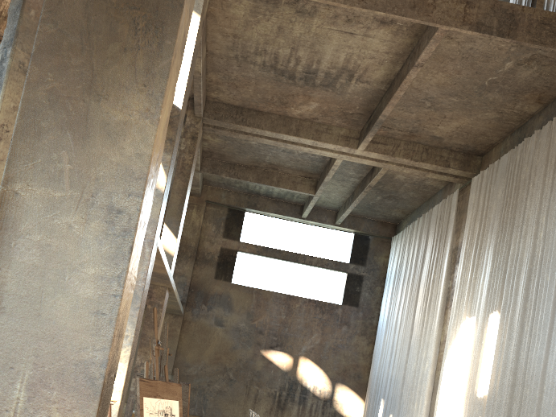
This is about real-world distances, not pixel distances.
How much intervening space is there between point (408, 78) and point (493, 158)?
534 centimetres

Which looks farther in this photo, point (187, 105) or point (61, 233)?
point (187, 105)

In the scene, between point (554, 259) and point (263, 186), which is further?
point (263, 186)

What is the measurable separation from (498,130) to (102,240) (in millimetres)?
15705

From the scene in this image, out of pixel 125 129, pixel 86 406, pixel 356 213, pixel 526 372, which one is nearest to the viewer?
pixel 86 406

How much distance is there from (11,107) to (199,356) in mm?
22590

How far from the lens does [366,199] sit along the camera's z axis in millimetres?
27372

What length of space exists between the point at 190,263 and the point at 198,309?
1914 mm

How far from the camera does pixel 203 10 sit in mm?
13639

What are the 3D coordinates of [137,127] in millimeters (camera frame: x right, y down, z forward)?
(-1107, -628, 5635)

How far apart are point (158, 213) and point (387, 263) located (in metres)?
18.9

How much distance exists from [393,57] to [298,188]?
10066 mm

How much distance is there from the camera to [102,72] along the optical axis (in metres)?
5.71

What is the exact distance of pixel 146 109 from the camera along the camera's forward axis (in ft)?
18.6

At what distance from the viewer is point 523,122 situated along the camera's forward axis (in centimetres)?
1856

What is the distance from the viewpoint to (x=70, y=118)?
18.4 feet

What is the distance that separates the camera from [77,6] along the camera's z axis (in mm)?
5817

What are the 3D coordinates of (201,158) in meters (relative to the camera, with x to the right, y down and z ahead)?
(-2.74, -1.74, 25.59)

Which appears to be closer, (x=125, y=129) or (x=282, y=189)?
(x=125, y=129)

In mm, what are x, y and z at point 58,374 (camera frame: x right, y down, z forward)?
(-1650, 1239, 5127)

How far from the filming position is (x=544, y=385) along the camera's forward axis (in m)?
13.7

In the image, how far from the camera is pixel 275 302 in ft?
95.5

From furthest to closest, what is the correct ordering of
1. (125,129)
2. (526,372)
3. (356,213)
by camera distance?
(356,213) > (526,372) > (125,129)
